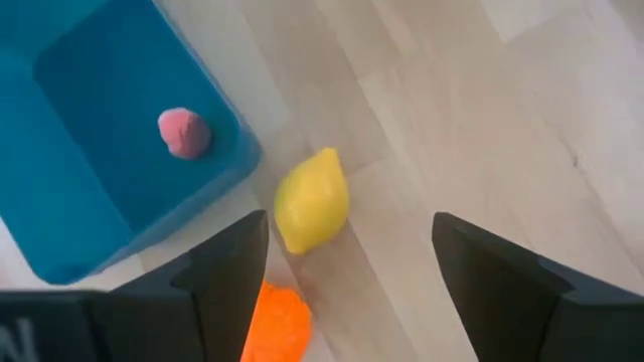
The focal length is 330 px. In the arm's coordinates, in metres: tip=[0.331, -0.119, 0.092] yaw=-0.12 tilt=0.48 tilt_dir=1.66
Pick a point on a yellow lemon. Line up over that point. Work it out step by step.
Yellow lemon: at (312, 199)
Where the gripper would land: (353, 227)
Offset right in the picture ≈ -0.022 m
Offset up in the picture ≈ 0.016 m
Picture right, in the arm's axes = (cos(yaw), sin(yaw)) = (cos(-0.12), sin(-0.12)) = (0.993, -0.120)
Picture up, in the arm's axes = (-sin(yaw), cos(yaw)) = (0.120, 0.993)
Move = offset right × picture right + offset up × picture up = -0.022 × (0.993, -0.120) + 0.016 × (0.120, 0.993) = (-0.020, 0.019) m
Goal = tip + move = (0.331, -0.119) + (-0.020, 0.019) = (0.311, -0.100) m
Distance to move = √((-0.020)² + 0.019²) = 0.028 m
Already lined up (within 0.02 m)? 0.028 ≥ 0.02, so no
